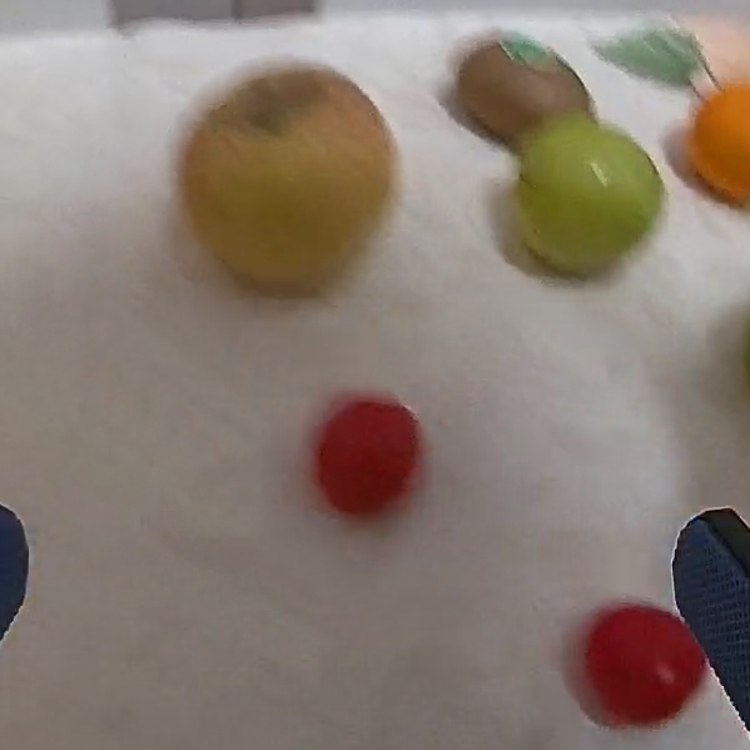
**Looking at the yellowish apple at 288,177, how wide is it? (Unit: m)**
Roughly 0.069 meters

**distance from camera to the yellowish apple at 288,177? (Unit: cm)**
Roughly 22.1 centimeters

